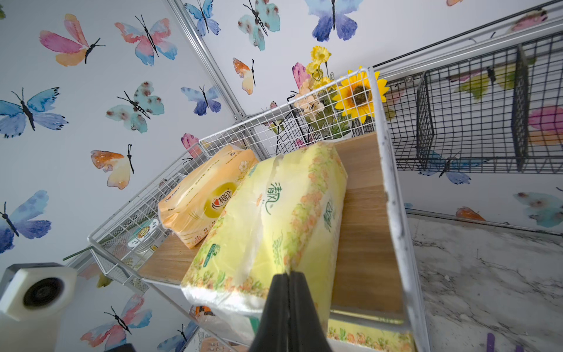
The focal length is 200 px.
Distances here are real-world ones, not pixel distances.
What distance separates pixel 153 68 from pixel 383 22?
0.62 m

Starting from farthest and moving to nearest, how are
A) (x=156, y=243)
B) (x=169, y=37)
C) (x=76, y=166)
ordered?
(x=169, y=37) → (x=76, y=166) → (x=156, y=243)

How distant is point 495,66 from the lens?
1.072 ft

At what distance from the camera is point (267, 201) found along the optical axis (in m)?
0.13

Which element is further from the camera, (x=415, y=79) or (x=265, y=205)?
(x=415, y=79)

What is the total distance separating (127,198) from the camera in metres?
0.57

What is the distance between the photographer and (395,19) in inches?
14.54

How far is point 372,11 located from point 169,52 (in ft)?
1.90

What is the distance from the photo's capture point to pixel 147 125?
59.4 cm

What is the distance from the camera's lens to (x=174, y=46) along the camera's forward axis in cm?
61.8

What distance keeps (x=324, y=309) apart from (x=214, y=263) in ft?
0.21

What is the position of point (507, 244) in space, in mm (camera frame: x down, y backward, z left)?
(146, -438, -502)

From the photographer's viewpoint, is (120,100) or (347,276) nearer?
(347,276)

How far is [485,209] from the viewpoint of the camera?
0.49 metres

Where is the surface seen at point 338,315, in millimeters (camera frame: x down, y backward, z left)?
(77, -115, -33)

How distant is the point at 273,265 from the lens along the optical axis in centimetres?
9.8

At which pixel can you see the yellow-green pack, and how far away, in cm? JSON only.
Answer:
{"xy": [274, 213], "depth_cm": 12.1}

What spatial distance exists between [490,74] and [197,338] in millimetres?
938
